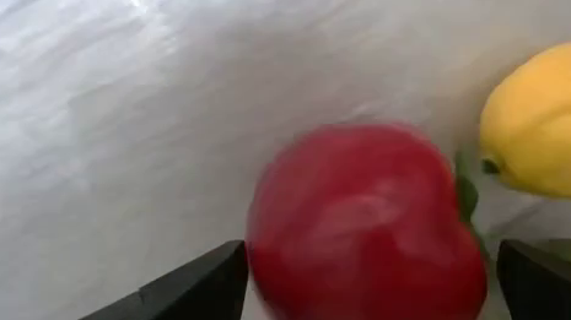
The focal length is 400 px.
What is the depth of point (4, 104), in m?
0.11
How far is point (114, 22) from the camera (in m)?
0.11
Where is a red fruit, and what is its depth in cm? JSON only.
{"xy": [364, 248], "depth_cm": 8.6}
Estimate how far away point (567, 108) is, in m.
0.12
